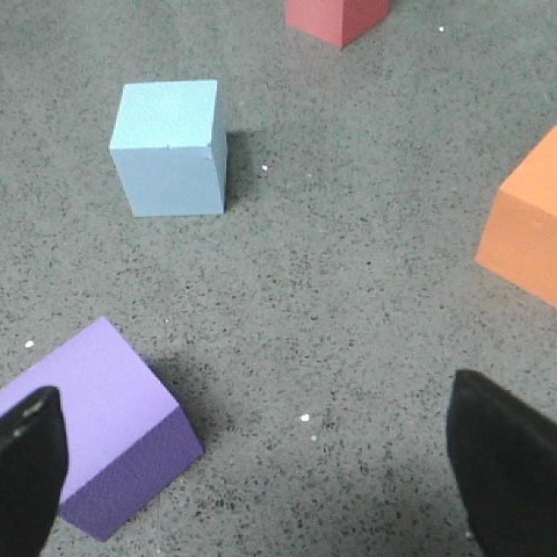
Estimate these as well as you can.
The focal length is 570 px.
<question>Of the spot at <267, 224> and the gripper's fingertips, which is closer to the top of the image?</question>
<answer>The spot at <267, 224> is nearer the top of the image than the gripper's fingertips.</answer>
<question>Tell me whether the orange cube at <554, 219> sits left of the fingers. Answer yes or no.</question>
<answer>No</answer>
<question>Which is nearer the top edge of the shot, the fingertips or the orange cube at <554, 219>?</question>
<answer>The orange cube at <554, 219> is closer to the top edge than the fingertips.</answer>
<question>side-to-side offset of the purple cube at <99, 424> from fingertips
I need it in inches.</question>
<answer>For the purple cube at <99, 424>: 2.6 inches left.</answer>
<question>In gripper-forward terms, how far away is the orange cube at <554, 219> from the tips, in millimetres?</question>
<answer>Approx. 167 millimetres.</answer>
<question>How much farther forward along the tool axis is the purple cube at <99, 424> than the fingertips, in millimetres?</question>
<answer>About 98 millimetres.</answer>
